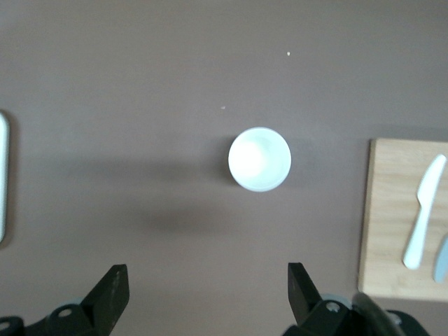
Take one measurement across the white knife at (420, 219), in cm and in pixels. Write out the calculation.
True size: about 17.0 cm
Opposite edges: (408, 268), (436, 157)
Size in pixels = sqrt((436 - 408)^2 + (268 - 157)^2) = 114 px
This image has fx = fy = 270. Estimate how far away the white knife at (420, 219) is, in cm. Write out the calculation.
Depth = focal length * true size / size in pixels = 270 * 17.0 / 114 = 40.3 cm
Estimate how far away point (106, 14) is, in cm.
39.9
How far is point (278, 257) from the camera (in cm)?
41.5
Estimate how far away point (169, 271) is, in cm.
41.6
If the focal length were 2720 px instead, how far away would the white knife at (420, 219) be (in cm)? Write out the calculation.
Depth = focal length * true size / size in pixels = 2720 * 17.0 / 114 = 405.6 cm
